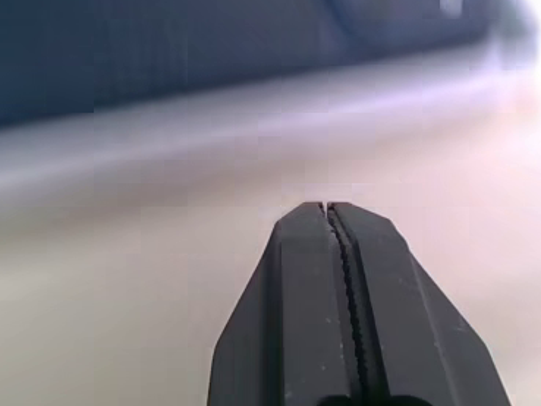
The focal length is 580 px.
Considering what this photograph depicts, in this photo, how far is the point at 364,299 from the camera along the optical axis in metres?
0.07

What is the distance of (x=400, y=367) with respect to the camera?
61mm

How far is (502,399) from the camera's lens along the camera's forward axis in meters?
0.06

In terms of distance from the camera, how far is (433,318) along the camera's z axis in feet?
0.23

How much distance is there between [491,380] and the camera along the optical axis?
65 millimetres

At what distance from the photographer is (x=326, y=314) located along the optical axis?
0.217 feet

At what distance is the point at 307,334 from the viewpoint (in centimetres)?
6.4
